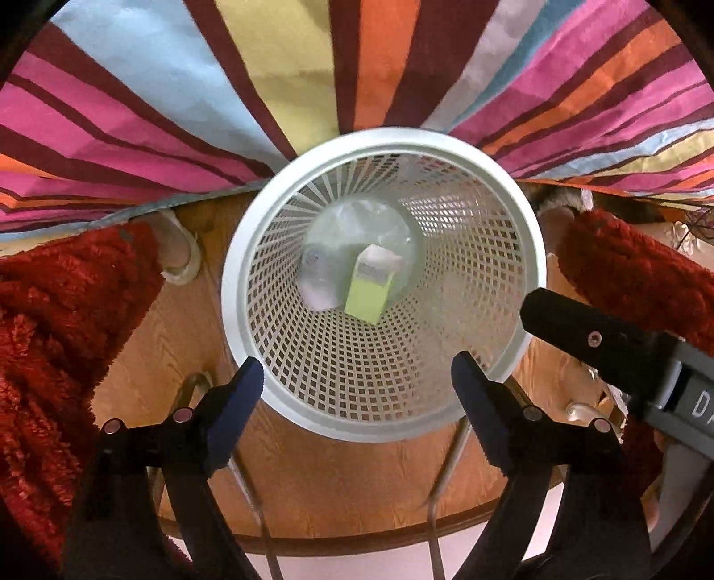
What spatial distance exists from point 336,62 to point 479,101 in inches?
2.80

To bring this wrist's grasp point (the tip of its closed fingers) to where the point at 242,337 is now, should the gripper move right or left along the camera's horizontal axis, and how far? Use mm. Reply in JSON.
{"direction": "left", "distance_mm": 78}

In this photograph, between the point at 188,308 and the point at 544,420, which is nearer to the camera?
the point at 544,420

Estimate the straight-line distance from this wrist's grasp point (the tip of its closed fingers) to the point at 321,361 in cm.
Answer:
15.0

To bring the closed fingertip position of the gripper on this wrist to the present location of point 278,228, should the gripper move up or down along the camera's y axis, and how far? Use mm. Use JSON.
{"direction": "up", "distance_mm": 81}

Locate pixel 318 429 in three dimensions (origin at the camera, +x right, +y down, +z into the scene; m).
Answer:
(-0.032, 0.118, 0.208)

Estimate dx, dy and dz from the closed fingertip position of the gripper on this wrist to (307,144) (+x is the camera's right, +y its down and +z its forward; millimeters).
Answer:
(-28, -119, 12)

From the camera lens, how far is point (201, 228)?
37.3 centimetres

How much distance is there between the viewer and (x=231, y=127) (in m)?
0.098

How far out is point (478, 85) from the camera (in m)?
0.083

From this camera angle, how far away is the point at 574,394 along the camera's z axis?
56.0 cm

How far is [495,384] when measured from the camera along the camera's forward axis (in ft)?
0.273

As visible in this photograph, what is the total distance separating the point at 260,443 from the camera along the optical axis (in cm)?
47.9

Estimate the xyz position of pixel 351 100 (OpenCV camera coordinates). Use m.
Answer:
(-0.002, -0.086, 0.103)

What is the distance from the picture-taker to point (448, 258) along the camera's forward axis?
31.7 centimetres

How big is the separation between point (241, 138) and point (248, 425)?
1.712ft

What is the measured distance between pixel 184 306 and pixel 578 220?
626 mm

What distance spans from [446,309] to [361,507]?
618 mm

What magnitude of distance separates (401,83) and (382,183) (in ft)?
0.595

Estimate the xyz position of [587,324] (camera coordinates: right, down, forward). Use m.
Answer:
(0.081, 0.012, 0.070)

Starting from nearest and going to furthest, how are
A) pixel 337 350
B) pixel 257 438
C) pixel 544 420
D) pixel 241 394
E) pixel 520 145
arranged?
pixel 544 420, pixel 241 394, pixel 520 145, pixel 337 350, pixel 257 438

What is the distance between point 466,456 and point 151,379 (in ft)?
2.398

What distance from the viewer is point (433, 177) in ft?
0.683

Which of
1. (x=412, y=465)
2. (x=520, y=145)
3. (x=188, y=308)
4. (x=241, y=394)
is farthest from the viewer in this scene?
(x=412, y=465)

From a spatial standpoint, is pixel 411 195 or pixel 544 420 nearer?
pixel 544 420

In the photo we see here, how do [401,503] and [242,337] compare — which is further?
[401,503]

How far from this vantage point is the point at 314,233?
32.1 centimetres
